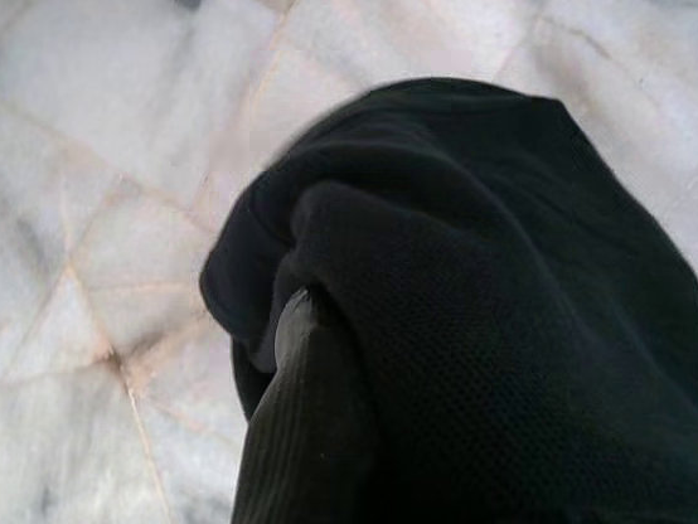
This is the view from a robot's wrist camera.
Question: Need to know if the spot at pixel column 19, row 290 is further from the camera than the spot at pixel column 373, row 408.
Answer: Yes.

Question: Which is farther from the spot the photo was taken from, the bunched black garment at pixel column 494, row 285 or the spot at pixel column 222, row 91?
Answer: The spot at pixel column 222, row 91.

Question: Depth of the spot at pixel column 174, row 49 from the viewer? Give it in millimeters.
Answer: 674 mm.

